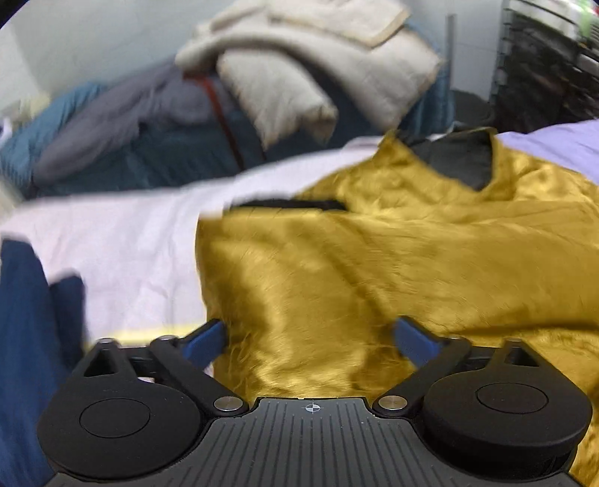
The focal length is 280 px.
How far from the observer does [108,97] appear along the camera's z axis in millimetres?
803

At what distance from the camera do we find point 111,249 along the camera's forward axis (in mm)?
269

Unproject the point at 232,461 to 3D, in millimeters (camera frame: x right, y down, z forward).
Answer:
(-15, 40, 41)

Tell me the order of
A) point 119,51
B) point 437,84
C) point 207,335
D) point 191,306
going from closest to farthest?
point 207,335
point 191,306
point 437,84
point 119,51

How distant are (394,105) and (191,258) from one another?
1.456ft

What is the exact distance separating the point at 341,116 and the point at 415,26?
1.041 feet

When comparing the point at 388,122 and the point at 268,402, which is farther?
the point at 388,122

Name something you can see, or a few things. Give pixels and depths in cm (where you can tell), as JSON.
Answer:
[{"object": "open collar", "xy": [457, 165]}, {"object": "bed", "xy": [131, 240], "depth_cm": 27.2}, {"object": "dark blue garment", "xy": [34, 337]}, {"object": "yellow jacket", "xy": [374, 270]}]

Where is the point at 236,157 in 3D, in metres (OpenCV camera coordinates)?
(-0.177, -0.228, 0.636)

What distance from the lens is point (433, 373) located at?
0.242 ft

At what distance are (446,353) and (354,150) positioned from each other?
26.7 cm

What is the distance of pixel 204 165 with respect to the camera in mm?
665

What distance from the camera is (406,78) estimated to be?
0.428 meters

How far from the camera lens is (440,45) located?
17.90 inches

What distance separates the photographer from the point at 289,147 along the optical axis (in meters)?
0.536

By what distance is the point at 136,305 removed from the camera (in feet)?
0.719

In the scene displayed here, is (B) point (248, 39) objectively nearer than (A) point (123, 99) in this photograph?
Yes

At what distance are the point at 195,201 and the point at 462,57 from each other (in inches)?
46.87
